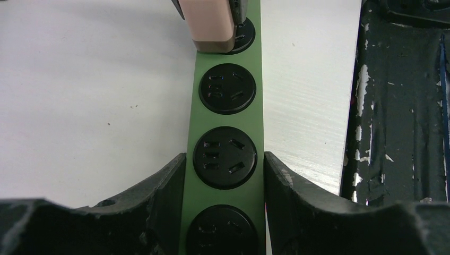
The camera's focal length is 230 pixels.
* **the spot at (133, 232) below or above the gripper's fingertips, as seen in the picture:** below
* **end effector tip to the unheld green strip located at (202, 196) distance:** 3 cm
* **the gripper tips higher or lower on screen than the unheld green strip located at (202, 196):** higher
